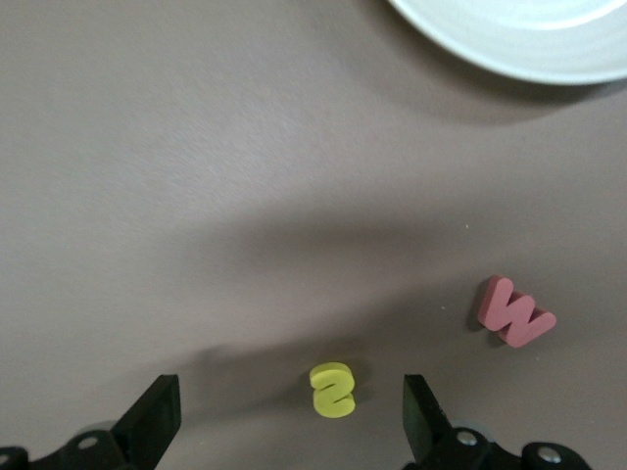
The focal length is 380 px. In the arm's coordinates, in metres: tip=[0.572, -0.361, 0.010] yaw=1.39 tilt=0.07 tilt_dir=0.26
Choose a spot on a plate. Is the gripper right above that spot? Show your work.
Plate: at (543, 41)
Going straight down, the gripper lands at: (293, 362)
Error right in the picture ≈ 0.108 m
Error up in the picture ≈ 0.142 m
Picture right, in the arm's axes = (cos(yaw), sin(yaw)) = (cos(1.39), sin(1.39)) = (0.180, 0.984)
Picture up, in the arm's axes = (-sin(yaw), cos(yaw)) = (-0.984, 0.180)
Move = error right × picture right + error up × picture up = 0.108 × (0.180, 0.984) + 0.142 × (-0.984, 0.180) = (-0.120, 0.132) m
Target = tip + move = (0.572, -0.361) + (-0.120, 0.132) = (0.452, -0.229) m
Distance to move = √((-0.120)² + 0.132²) = 0.178 m
Lined up (within 0.02 m)? 0.178 ≥ 0.02, so no
